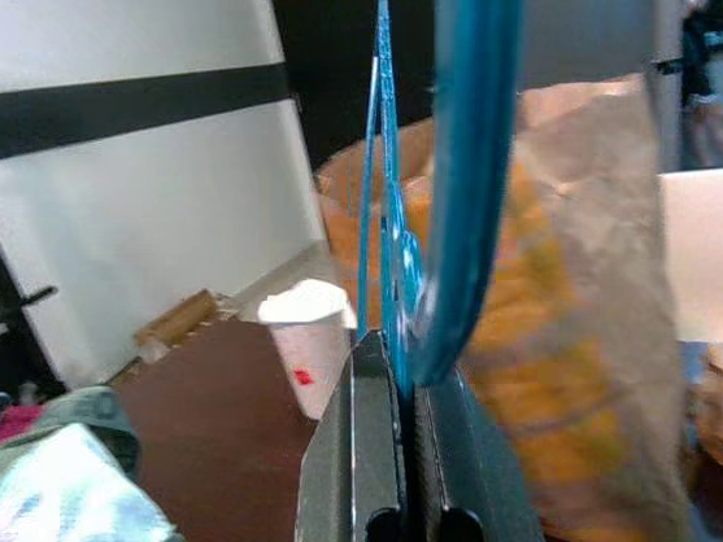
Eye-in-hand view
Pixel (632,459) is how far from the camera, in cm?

Close to 26.3 centimeters.

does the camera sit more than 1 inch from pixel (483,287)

Yes

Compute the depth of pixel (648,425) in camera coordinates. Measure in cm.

Pixel (648,425) sits about 25.8 centimeters away.

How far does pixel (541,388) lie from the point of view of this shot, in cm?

Roughly 25.4 centimeters.

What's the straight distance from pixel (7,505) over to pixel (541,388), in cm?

Around 29.0 centimeters, point to point.

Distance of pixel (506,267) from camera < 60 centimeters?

Yes

